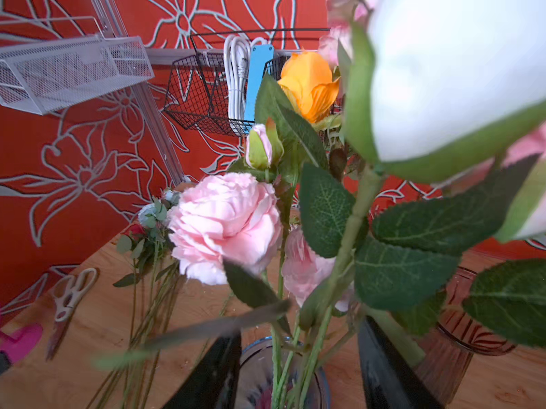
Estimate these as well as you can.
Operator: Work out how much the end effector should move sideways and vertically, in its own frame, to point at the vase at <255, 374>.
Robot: 0.05 m left, 0.16 m down.
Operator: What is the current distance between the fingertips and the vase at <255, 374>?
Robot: Around 0.19 m.
